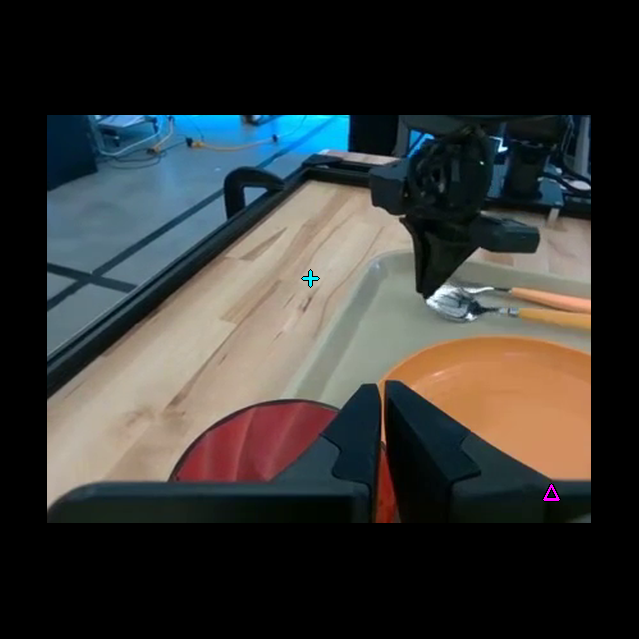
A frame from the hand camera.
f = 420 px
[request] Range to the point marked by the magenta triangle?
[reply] 1.4 inches.
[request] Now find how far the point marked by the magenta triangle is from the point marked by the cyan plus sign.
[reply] 18.5 inches.
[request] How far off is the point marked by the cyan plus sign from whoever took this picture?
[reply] 19.6 inches.
